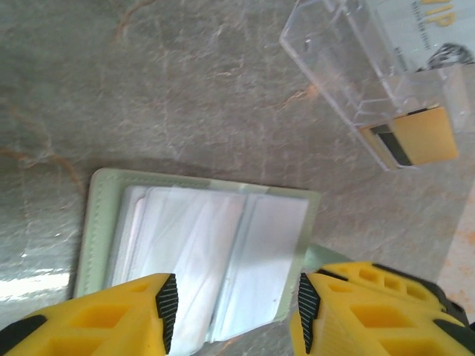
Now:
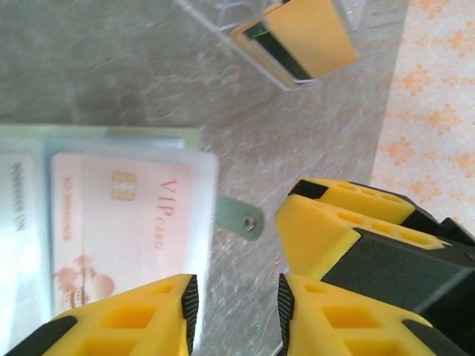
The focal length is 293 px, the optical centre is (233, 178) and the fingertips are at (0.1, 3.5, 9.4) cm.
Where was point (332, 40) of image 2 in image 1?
[441, 143]
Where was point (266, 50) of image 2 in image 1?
[383, 142]
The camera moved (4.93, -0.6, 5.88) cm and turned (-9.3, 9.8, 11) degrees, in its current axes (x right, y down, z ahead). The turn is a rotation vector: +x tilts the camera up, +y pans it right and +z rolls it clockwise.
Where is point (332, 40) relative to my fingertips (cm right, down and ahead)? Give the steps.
In image 1: (441, 143)
Lens distortion: small
Corrected for the turn = (441, 143) rotated by (9.3, -9.8, -11) degrees = (366, 67)
Disparity in x = 366 - 332 = 34 px
Pixels from centre = 366 - 233 = 133 px
Depth = (focal length * move right - pixels from centre * move ahead) / disparity = (293 * 4.93 - 133 * 5.88) / 34 = (1444.49 - 782.04) / 34 = 662.45 / 34 = 19.5 cm
Right of the camera ~ 6.6 cm
Down from the camera ~ -9.3 cm
Offset = (right, down, depth) - fingertips = (6.6, -9.3, 19.5) - (0.1, 3.5, 9.4) = (6.5, -12.8, 10.1) cm
If I closed now, would that point be between the fingertips? no
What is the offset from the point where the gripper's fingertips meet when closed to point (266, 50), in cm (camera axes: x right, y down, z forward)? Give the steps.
In image 1: (383, 142)
Lens distortion: small
Corrected for the turn = (383, 142) rotated by (9.3, -9.8, -11) degrees = (315, 74)
Disparity in x = 315 - 266 = 49 px
Pixels from centre = 315 - 233 = 82 px
Depth = (focal length * move right - pixels from centre * move ahead) / disparity = (293 * 4.93 - 82 * 5.88) / 49 = (1444.49 - 482.16) / 49 = 962.33 / 49 = 19.6 cm
Right of the camera = (x - centre x) * depth / focal length = (266 - 233) * 19.6 / 293 = 2.2 cm
Down from the camera = (y - centre y) * depth / focal length = (50 - 178) * 19.6 / 293 = -8.6 cm
Offset = (right, down, depth) - fingertips = (2.2, -8.6, 19.6) - (0.1, 3.5, 9.4) = (2.1, -12.1, 10.2) cm
If I closed now, would that point be between the fingertips? no
